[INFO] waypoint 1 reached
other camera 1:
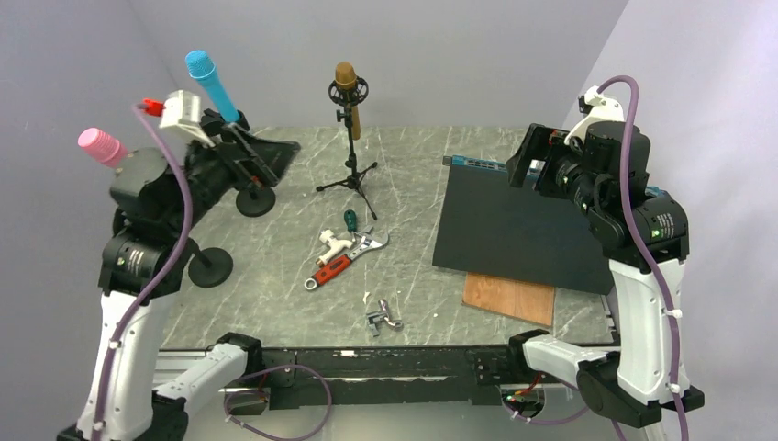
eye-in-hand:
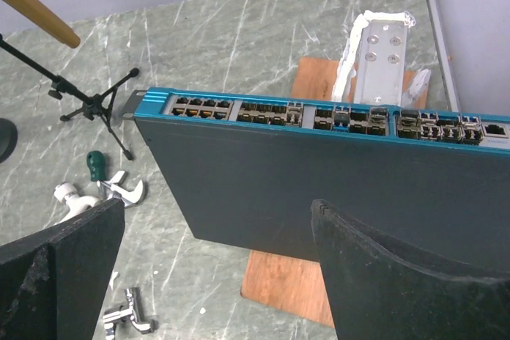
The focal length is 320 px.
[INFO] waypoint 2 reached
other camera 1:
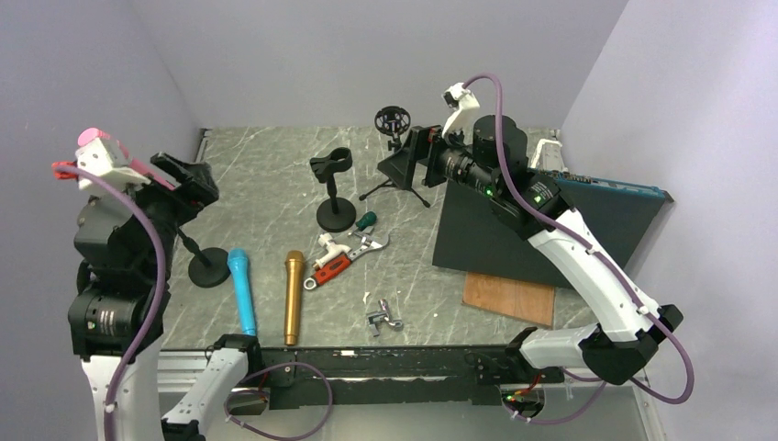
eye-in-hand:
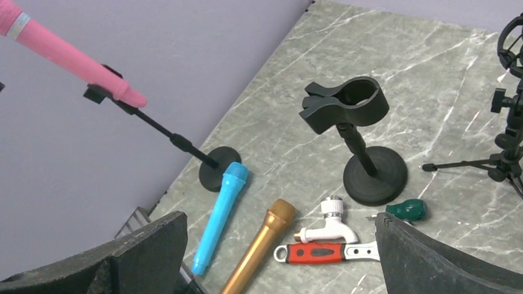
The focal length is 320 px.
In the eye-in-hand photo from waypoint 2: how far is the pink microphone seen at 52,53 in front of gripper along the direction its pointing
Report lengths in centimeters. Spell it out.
thirty-one centimetres
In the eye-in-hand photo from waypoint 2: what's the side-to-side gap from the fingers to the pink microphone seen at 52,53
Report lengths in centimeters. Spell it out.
left by thirty-one centimetres
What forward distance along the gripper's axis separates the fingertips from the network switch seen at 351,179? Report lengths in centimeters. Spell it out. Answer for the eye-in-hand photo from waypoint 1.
ten centimetres
